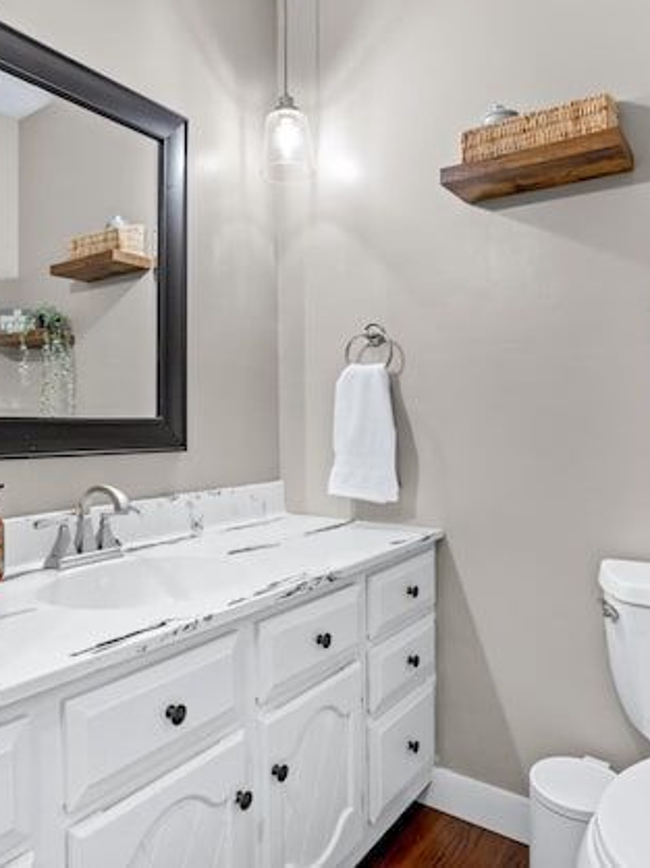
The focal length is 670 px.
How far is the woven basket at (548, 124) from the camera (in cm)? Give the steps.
Edges: (460, 147), (617, 108)
Actual size ~ 37.5 cm
Apparent size = sqrt((617 - 460)**2 + (147 - 108)**2) = 162 px
Distance from the camera = focal length * actual size / apparent size = 670 * 37.5 / 162 = 155.1 cm
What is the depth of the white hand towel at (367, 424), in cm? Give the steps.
Edges: (363, 363), (363, 501)
Actual size ~ 39.3 cm
Apparent size = 501 - 363 = 138 px
Distance from the camera = focal length * actual size / apparent size = 670 * 39.3 / 138 = 190.8 cm
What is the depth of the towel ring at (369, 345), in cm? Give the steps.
Edges: (344, 348), (397, 348)
Actual size ~ 15.8 cm
Apparent size = 397 - 344 = 53 px
Distance from the camera = focal length * actual size / apparent size = 670 * 15.8 / 53 = 199.7 cm
